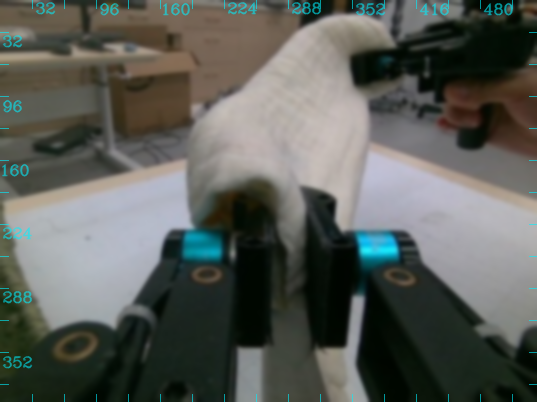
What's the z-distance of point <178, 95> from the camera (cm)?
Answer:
254
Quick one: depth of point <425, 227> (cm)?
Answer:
47
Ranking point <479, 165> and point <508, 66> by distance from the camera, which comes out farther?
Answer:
point <479, 165>
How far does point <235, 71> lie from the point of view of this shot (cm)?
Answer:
317
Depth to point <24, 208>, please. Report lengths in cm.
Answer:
41
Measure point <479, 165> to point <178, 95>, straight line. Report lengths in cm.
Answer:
217
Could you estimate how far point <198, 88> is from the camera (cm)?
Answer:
298
